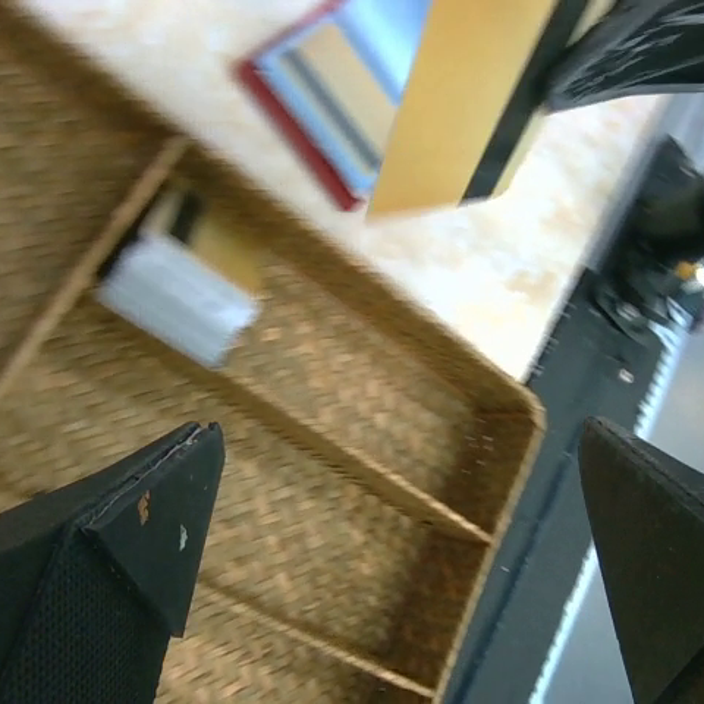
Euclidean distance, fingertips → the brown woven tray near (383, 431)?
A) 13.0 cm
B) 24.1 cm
B)
